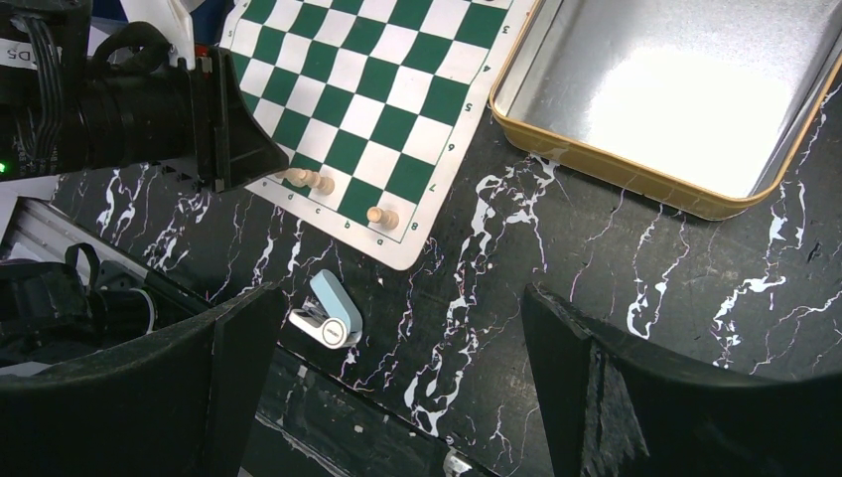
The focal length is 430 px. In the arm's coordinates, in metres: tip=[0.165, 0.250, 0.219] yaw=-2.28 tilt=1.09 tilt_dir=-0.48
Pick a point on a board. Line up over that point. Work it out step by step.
Board: at (366, 74)
Spot straight below the gripper: (515, 305)
Offset right in the image ≈ -0.128 m
Offset up in the image ≈ 0.222 m
Image right, in the arm's axes = (cos(yaw), sin(yaw)) = (cos(-2.28), sin(-2.28)) = (-0.651, -0.759)
Image up, in the arm's axes = (-sin(yaw), cos(yaw)) = (0.759, -0.651)
Move = offset right × image right + offset up × image up = -0.128 × (-0.651, -0.759) + 0.222 × (0.759, -0.651) = (0.252, -0.047) m
Target = tip + move = (0.165, 0.250) + (0.252, -0.047) = (0.417, 0.203) m
Distance to move = √(0.252² + (-0.047)²) = 0.256 m
Lined up before the move (within 0.02 m)? 0.256 ≥ 0.02, so no
